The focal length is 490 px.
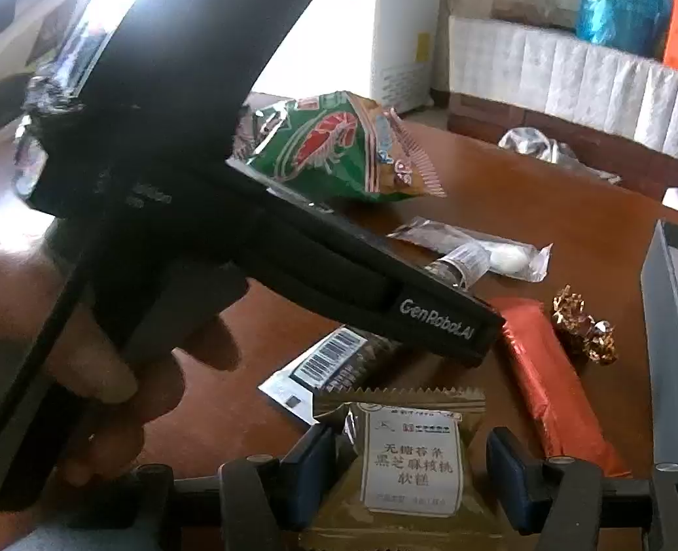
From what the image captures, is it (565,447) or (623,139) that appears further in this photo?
(623,139)

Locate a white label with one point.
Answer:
(413, 461)

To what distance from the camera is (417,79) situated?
7.316ft

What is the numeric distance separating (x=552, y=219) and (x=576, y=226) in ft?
0.061

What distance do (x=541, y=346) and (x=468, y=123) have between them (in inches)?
78.50

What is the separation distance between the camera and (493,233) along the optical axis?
12.00 inches

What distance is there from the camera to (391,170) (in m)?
0.302

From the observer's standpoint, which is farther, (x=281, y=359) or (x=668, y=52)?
(x=668, y=52)

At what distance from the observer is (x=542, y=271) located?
26.5 cm

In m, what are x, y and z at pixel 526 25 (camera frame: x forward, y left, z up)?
(1.696, -0.725, 1.057)

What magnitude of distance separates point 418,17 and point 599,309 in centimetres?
216.6

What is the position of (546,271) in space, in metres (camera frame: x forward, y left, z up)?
(0.267, -0.122, 0.004)

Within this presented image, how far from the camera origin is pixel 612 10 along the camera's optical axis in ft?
4.658

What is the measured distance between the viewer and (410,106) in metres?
2.274

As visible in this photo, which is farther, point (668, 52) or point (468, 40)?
point (468, 40)

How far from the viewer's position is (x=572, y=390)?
18.0 centimetres

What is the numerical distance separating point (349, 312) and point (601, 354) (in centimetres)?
14.6

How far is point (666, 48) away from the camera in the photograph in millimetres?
1334
